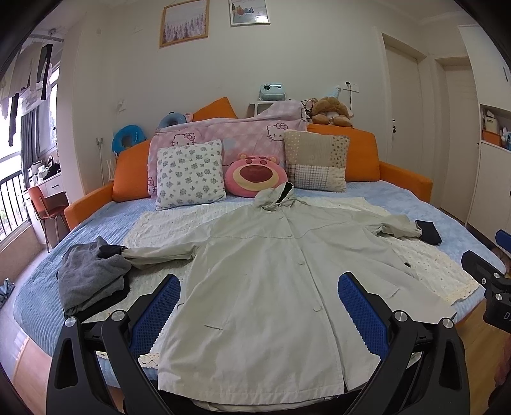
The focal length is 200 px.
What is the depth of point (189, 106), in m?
1.297
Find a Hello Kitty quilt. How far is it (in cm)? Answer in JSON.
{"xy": [259, 134], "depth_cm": 117.2}
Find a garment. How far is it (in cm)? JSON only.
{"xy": [261, 330], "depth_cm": 32.0}
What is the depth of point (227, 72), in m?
1.217
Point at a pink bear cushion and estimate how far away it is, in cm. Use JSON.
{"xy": [251, 175], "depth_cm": 104.0}
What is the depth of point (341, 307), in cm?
34.6
